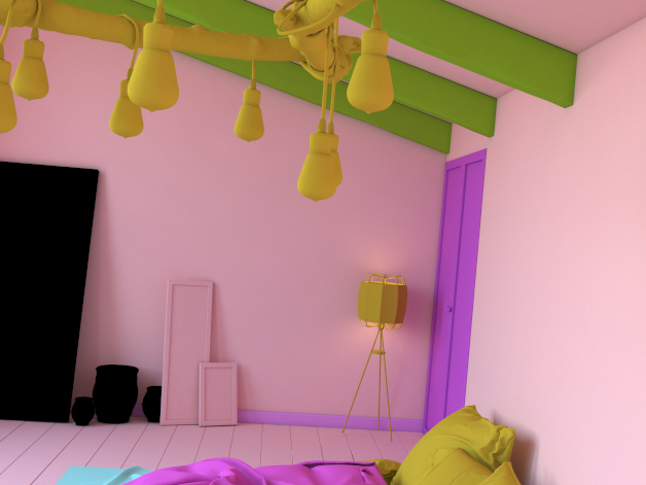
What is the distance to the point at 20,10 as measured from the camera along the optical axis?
2.74 m

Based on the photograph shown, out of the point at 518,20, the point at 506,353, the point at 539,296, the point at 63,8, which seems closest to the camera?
the point at 63,8

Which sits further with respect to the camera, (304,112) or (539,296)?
(304,112)

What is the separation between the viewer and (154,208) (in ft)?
27.8

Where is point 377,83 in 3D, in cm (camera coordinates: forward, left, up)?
(192, -11, 33)

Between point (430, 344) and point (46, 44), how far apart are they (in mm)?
4422

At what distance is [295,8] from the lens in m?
2.27

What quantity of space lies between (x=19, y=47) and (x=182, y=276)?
249cm

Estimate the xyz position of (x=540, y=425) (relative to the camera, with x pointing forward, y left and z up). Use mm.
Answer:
(5027, -1217, -1026)

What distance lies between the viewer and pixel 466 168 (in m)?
7.68

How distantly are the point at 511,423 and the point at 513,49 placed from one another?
2.30m

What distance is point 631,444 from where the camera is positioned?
377 cm

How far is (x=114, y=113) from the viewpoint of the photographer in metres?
2.85

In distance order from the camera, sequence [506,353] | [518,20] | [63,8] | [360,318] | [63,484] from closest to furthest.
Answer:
[63,8], [518,20], [506,353], [63,484], [360,318]

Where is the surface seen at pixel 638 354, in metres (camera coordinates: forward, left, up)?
(3.76, -1.33, -0.47)

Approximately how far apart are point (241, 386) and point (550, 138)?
4.34 meters

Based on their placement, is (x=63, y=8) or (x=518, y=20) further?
(x=518, y=20)

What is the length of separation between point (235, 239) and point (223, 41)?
5585mm

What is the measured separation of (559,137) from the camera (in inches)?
202

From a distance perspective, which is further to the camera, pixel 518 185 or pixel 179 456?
pixel 179 456

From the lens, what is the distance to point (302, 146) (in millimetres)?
8530

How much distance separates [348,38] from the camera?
10.4 feet

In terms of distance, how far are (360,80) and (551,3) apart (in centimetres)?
267
